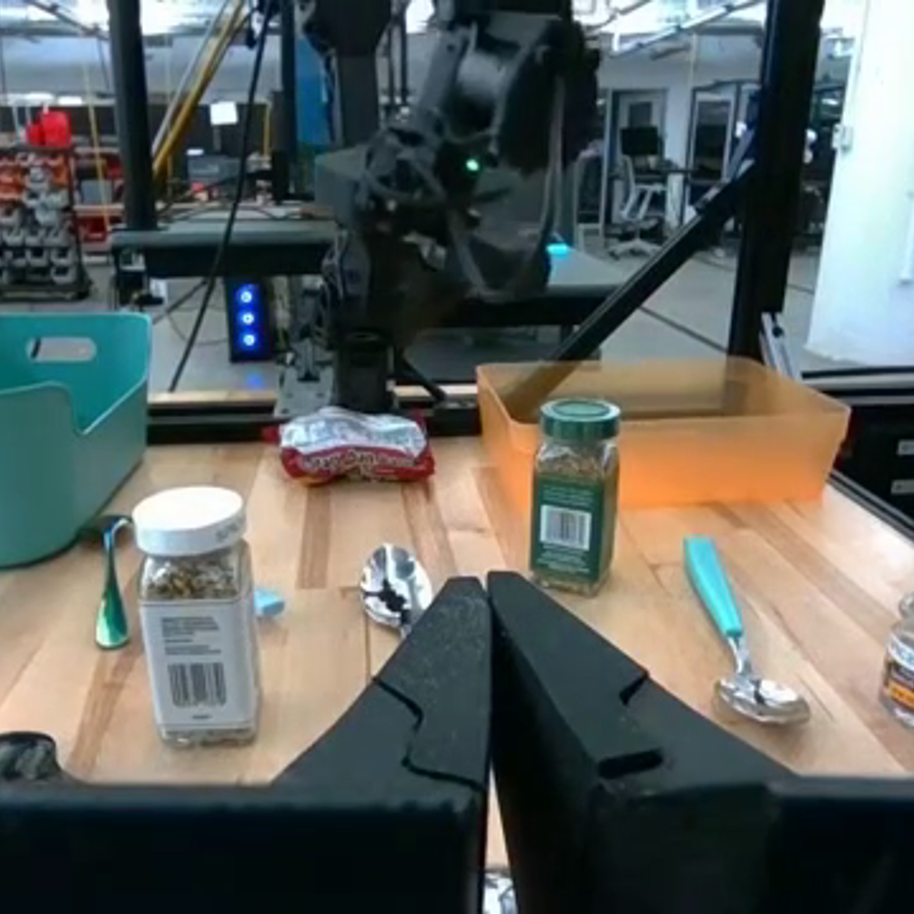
Question: gap between jaw tips and the teal handle at (709, 580)? A rough figure will do.
Answer: 16 inches.

Question: For alignment with the spice jar at (196, 592), what lateral step should the arm take? A rough figure will do.
Answer: Left by 4 inches.

Question: how far is the spice jar at (196, 592) in front of gripper along the direction its pointing
A rough figure will do.
Answer: 8 inches.

